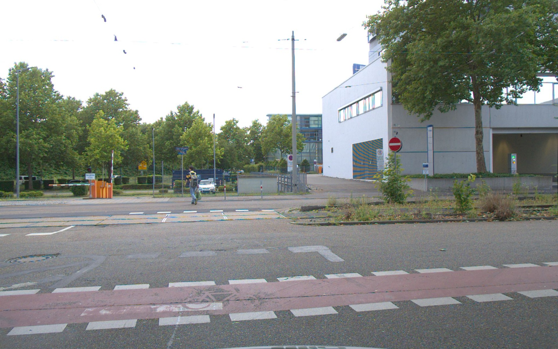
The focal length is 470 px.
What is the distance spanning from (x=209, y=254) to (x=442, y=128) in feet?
109

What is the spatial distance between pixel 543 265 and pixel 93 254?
25.4ft

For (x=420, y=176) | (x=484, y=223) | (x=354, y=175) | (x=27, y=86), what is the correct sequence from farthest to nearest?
1. (x=27, y=86)
2. (x=354, y=175)
3. (x=420, y=176)
4. (x=484, y=223)

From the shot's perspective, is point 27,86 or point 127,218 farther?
point 27,86

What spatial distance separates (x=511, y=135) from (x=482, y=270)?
154 ft

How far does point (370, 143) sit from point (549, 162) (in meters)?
16.9

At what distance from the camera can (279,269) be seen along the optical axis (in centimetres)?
727

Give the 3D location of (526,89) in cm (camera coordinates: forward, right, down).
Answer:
(3503, 1813, -585)

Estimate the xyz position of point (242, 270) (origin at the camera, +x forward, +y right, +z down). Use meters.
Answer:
(7.22, -0.64, 1.44)

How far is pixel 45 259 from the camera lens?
843 cm

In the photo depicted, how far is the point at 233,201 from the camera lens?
961 inches

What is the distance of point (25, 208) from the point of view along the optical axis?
879 inches

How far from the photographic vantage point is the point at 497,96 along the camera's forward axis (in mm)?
36088

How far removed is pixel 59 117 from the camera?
2678 inches

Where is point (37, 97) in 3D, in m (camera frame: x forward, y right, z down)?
(65.87, -34.49, -9.88)

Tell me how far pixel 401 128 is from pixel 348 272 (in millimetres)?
31991

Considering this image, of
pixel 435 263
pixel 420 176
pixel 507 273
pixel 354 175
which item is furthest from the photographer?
pixel 354 175

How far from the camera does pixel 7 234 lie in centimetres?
1235

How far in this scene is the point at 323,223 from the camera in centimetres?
1309

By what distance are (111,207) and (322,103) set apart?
4198 centimetres

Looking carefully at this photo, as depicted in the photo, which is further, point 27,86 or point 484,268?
point 27,86

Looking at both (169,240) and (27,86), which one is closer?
(169,240)

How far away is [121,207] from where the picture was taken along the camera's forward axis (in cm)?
2167
